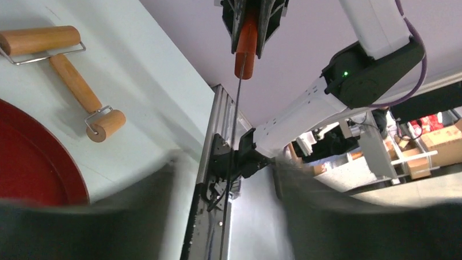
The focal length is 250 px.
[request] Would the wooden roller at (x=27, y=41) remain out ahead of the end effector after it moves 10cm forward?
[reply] yes
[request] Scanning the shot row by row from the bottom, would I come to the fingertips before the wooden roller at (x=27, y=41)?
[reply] yes
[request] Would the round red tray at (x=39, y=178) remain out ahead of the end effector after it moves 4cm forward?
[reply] yes
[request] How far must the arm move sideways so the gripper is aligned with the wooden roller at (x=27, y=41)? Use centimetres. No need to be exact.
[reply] left by 25
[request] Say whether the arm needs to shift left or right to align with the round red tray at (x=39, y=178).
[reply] left
